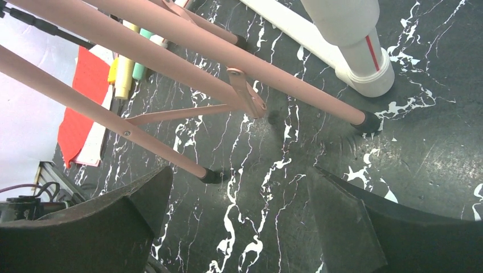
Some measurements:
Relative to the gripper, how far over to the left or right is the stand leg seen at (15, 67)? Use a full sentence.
The arm's lateral step to align the jaws with the stand leg seen at (15, 67) is 0.129 meters left.
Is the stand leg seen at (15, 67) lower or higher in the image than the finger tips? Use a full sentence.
In the image, the stand leg seen at (15, 67) appears higher than the finger tips.
